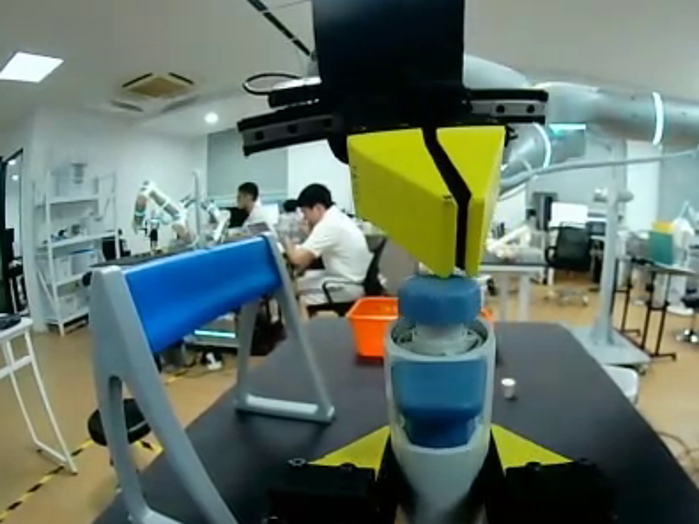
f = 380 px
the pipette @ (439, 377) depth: 80mm
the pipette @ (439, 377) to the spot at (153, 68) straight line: 4194mm
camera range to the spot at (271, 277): 486mm
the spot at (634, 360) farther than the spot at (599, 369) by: 1330mm
